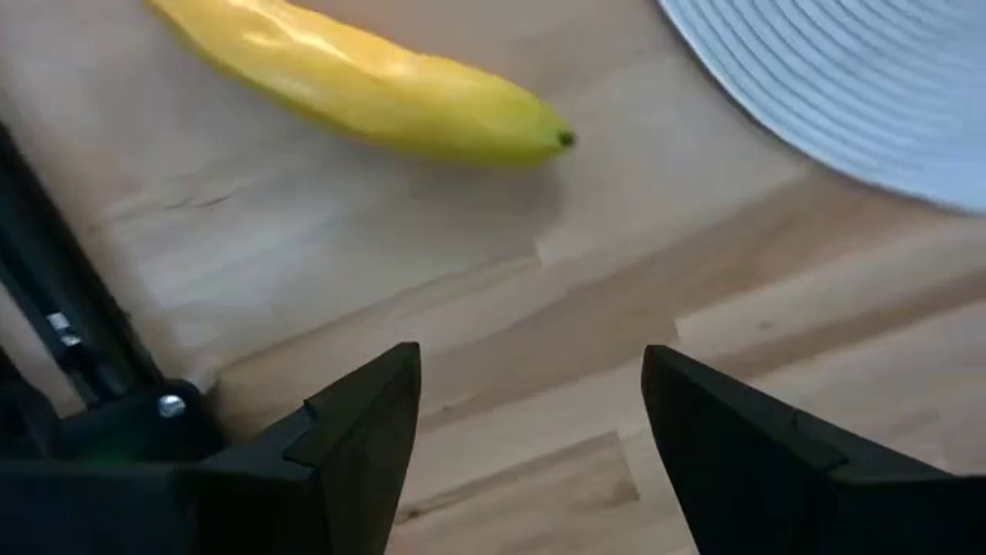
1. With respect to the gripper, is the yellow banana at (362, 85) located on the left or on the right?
left
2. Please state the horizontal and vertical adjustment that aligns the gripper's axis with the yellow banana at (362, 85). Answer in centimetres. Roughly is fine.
5cm left and 6cm up
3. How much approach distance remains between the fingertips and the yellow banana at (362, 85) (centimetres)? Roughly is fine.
around 8cm
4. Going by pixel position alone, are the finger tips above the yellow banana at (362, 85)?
no
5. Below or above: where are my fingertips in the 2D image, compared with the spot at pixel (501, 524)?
above
